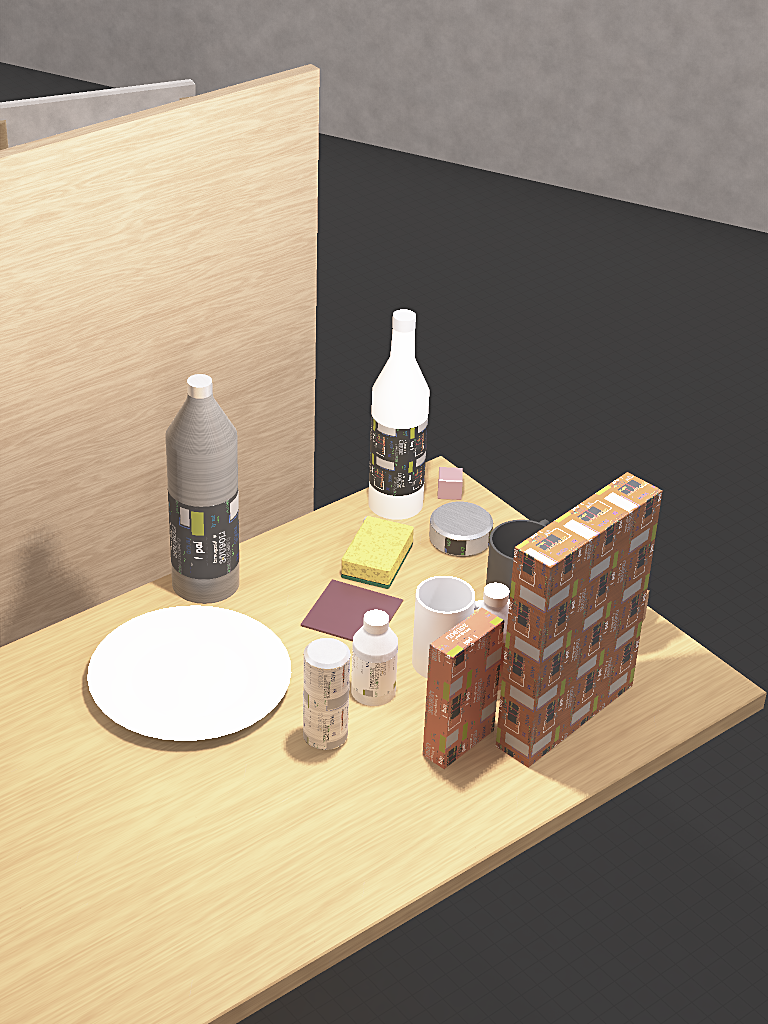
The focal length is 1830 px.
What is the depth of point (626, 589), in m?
2.12
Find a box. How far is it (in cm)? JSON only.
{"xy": [462, 687], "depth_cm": 207.2}
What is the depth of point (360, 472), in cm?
408.9
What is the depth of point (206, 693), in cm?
221.1
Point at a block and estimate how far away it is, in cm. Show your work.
Position in the image: (450, 483)
Edge pixels: (450, 467), (450, 498)
Span in pixels = 498 − 467 = 31 px
True span ≈ 4.3 cm
Depth = focal length × true span ÷ span in pixels = 1830 × 4.3 ÷ 31 = 253.8 cm
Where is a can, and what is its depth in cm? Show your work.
Position in the image: (326, 693)
Edge pixels: (303, 694), (348, 694)
Span in pixels = 348 − 303 = 45 px
True span ≈ 5.2 cm
Depth = focal length × true span ÷ span in pixels = 1830 × 5.2 ÷ 45 = 211.5 cm
